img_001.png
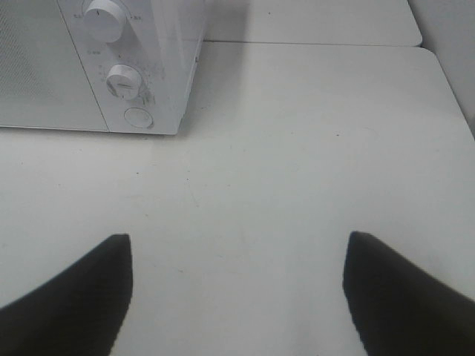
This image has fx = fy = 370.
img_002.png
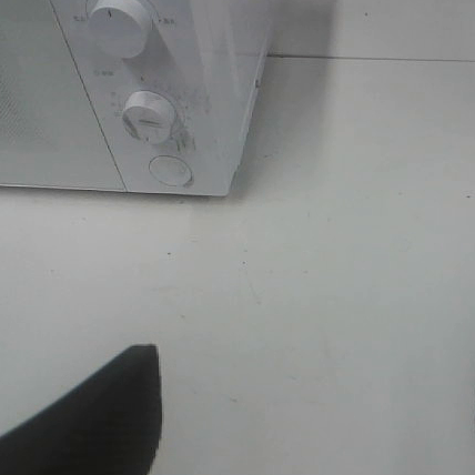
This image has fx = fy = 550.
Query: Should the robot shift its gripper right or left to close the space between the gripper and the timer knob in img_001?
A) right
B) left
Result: B) left
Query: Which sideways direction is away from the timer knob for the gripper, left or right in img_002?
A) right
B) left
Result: A) right
